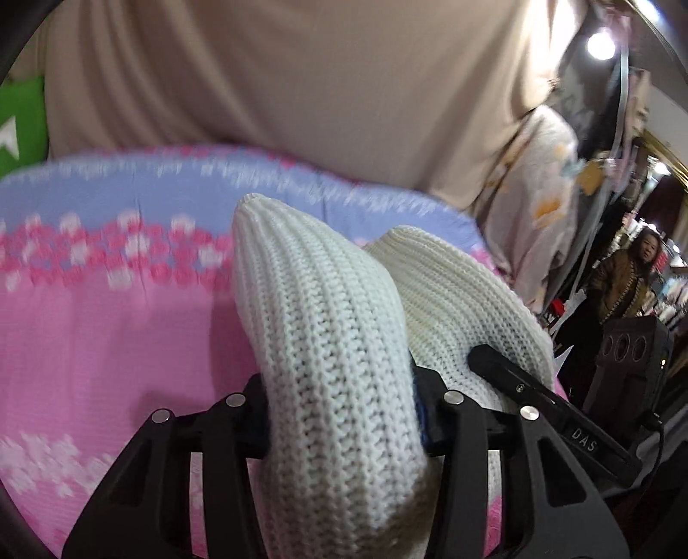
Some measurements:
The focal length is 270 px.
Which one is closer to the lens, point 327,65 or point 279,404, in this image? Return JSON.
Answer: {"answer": "point 279,404"}
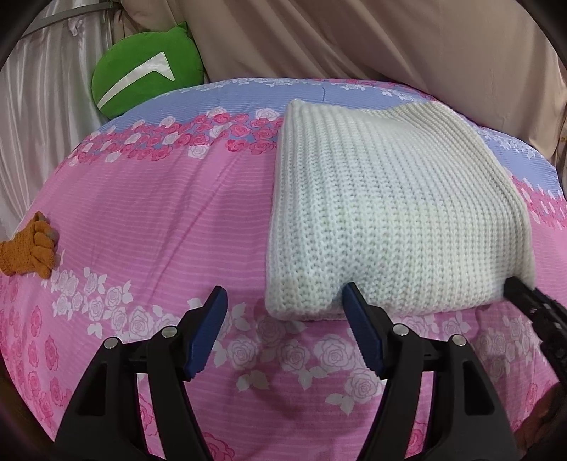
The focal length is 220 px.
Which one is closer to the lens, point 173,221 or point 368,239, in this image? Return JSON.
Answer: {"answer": "point 368,239"}
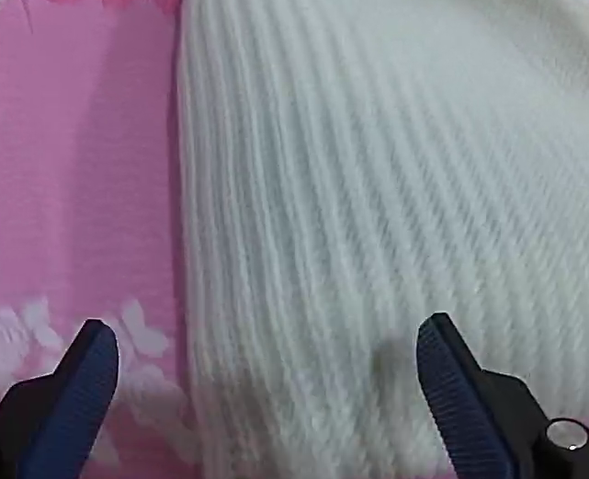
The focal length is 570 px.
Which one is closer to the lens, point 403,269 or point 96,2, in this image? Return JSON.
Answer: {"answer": "point 403,269"}
